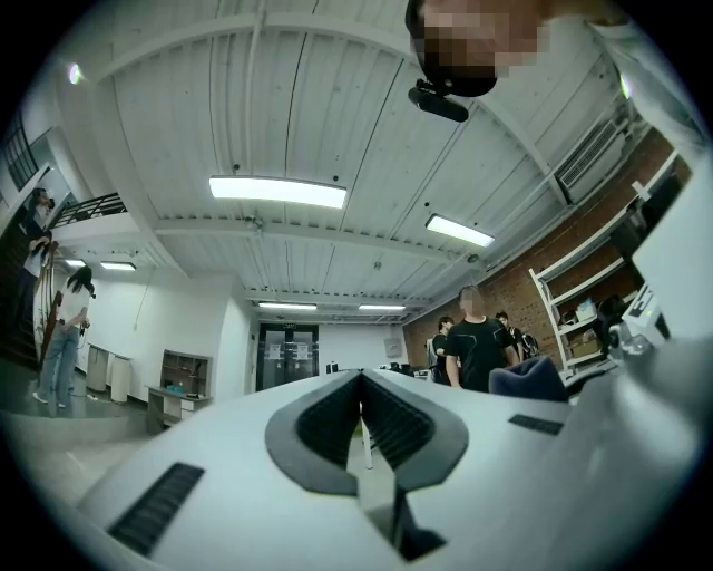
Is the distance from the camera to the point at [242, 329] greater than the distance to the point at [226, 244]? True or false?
true
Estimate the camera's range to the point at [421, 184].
1.64 m
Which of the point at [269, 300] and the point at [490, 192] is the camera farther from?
the point at [269, 300]
